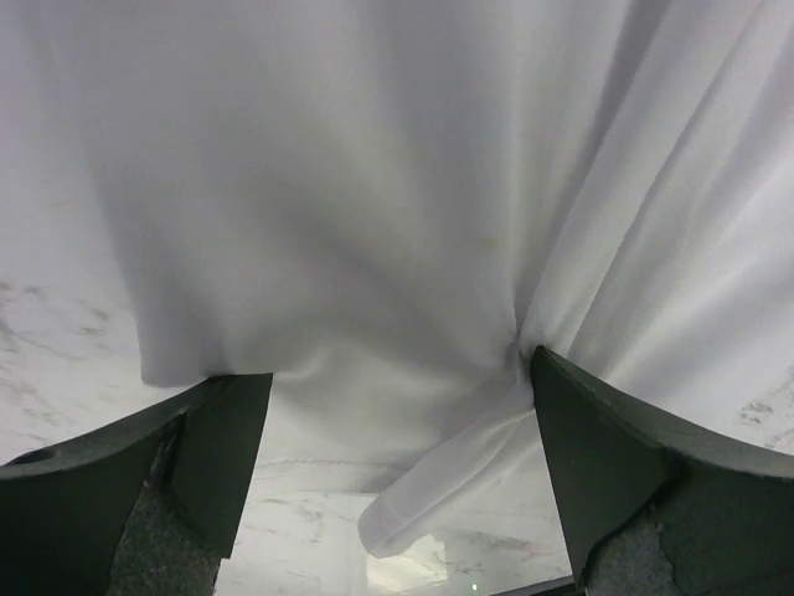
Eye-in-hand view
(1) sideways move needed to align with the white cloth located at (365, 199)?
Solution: 0.8 cm to the left
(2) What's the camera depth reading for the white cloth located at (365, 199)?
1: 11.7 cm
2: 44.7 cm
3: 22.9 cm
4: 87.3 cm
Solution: 1
